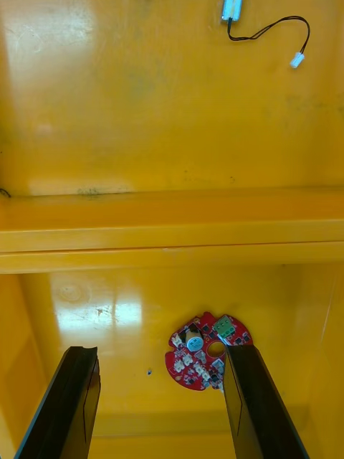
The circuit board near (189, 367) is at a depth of 28 centimeters.
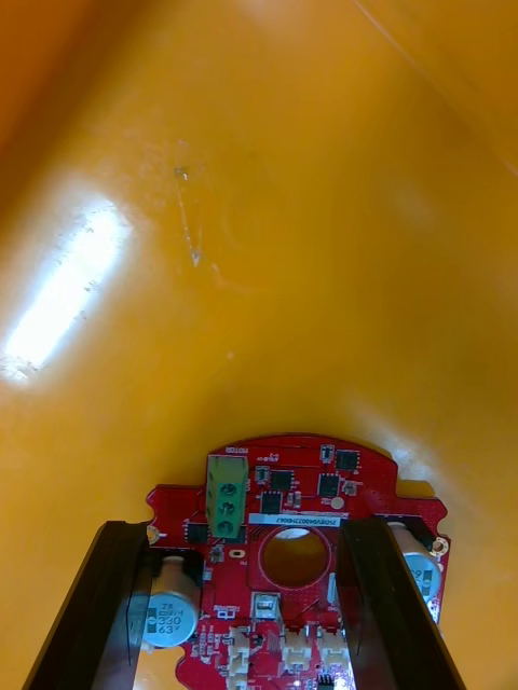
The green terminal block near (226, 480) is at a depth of 12 centimeters.
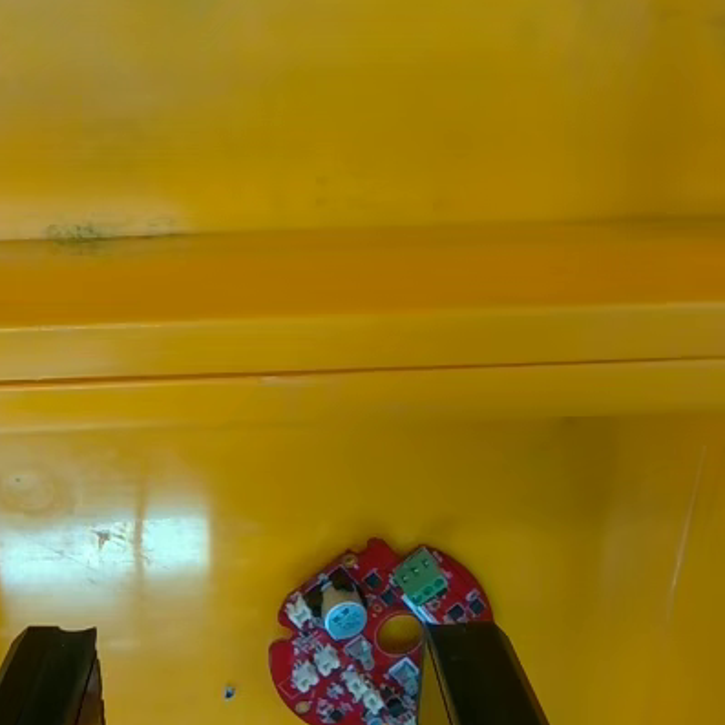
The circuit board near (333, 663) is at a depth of 28 centimeters.
